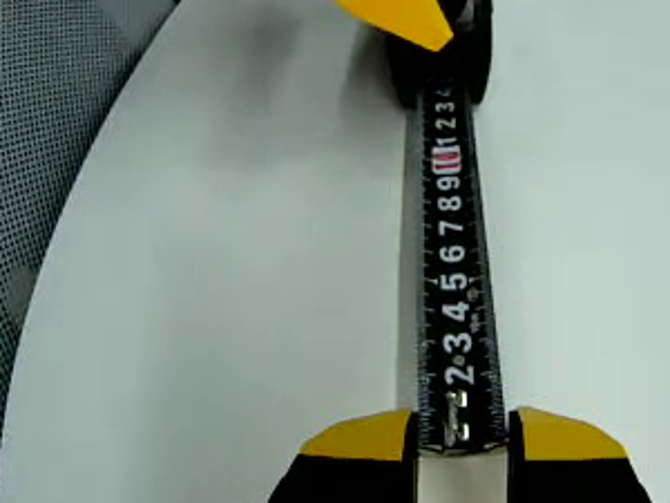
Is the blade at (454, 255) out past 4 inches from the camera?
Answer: Yes
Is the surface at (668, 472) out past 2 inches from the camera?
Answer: Yes
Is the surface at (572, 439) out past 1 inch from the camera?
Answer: Yes
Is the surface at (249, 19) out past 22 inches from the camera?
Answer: No
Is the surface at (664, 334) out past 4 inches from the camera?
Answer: Yes
